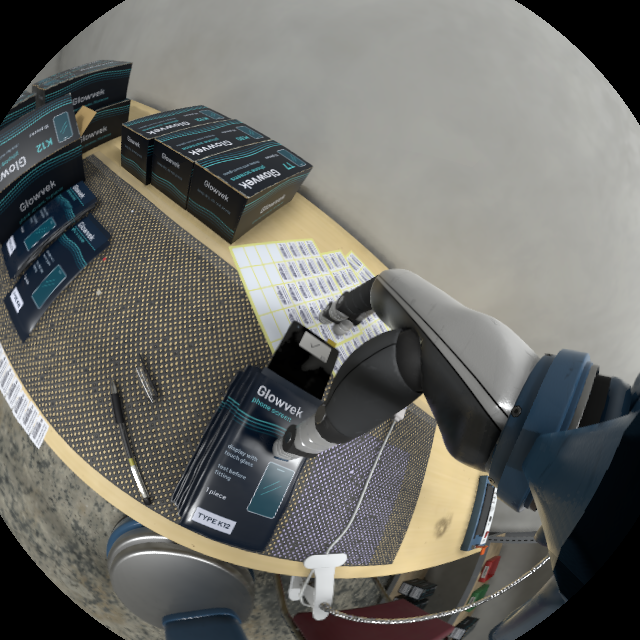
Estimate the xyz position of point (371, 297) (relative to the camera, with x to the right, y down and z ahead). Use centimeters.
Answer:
(3.6, -1.6, 15.6)

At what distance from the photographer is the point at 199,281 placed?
0.266 metres

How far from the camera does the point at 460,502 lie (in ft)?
1.181

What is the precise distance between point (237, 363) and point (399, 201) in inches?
16.54

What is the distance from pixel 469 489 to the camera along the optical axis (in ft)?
1.293

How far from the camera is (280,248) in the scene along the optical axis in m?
0.361

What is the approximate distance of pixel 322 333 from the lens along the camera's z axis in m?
0.338

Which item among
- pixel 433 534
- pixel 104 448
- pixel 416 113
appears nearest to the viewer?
pixel 104 448

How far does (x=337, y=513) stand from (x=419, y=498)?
19.7cm

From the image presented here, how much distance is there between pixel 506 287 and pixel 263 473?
0.600 m

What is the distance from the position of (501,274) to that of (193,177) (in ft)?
2.058

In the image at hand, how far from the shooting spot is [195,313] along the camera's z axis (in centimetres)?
24.9

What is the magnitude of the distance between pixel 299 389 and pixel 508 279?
0.523m

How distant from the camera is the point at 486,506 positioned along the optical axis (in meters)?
0.368

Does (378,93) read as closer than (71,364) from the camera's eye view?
No

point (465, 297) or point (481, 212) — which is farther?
point (465, 297)

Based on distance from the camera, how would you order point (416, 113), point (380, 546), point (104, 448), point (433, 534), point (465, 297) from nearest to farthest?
point (104, 448), point (380, 546), point (416, 113), point (433, 534), point (465, 297)

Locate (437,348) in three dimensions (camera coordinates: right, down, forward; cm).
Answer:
(4.8, 1.2, 8.3)

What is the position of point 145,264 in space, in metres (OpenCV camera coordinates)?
(-0.230, -0.073, 0.229)

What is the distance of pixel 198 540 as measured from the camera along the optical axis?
0.454ft

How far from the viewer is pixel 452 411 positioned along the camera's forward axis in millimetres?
69

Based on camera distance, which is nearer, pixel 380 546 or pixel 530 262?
pixel 380 546

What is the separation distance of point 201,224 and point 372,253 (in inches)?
15.11
